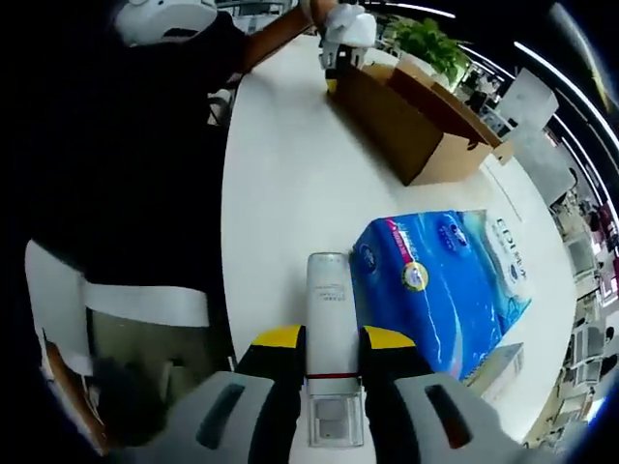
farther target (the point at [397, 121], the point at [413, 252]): point at [397, 121]
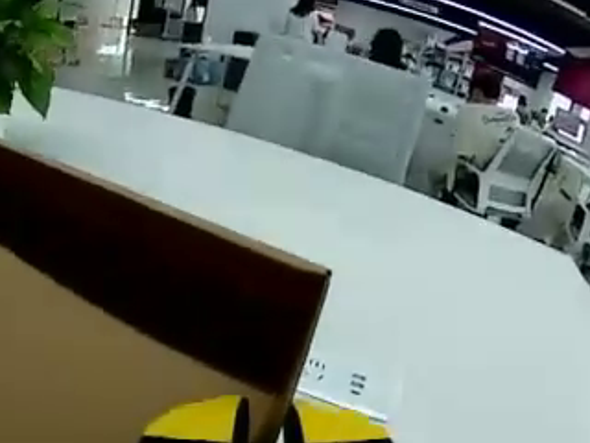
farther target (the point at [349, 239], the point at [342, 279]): point at [349, 239]
